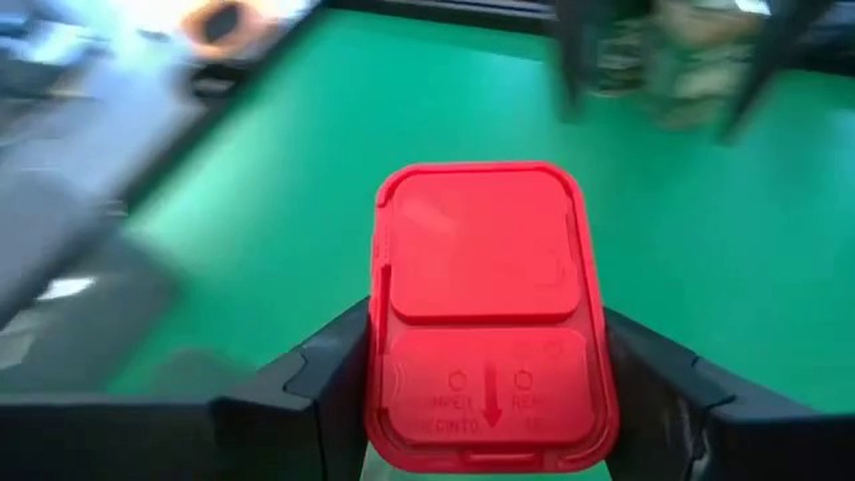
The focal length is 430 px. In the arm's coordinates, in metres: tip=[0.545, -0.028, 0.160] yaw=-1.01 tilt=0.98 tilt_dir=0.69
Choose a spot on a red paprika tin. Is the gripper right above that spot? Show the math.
Red paprika tin: pixel (488, 314)
Spot straight below the gripper: (471, 321)
Error right in the image ≈ 0.005 m
Error up in the image ≈ -0.011 m
Image right, in the arm's axes = (cos(yaw), sin(yaw)) = (cos(-1.01), sin(-1.01)) = (0.532, -0.847)
Image up, in the arm's axes = (-sin(yaw), cos(yaw)) = (0.847, 0.532)
Move = error right × image right + error up × image up = 0.005 × (0.532, -0.847) + (-0.011) × (0.847, 0.532) = (-0.007, -0.010) m
New position = tip + move = (0.545, -0.028) + (-0.007, -0.010) = (0.538, -0.038) m
Length of the move = √((-0.007)² + (-0.010)²) = 0.012 m
Lined up (within 0.02 m)? 0.012 < 0.02, so yes
